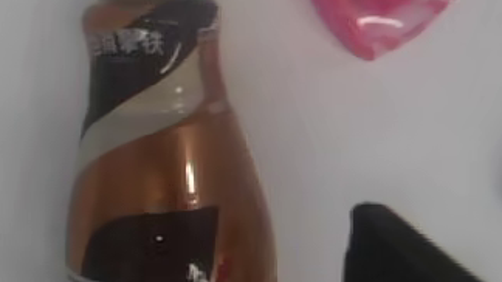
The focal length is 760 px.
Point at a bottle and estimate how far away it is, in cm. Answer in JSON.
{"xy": [172, 279], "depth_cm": 18.5}
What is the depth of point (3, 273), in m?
0.238
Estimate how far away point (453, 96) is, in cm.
24.8
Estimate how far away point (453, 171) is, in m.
0.251
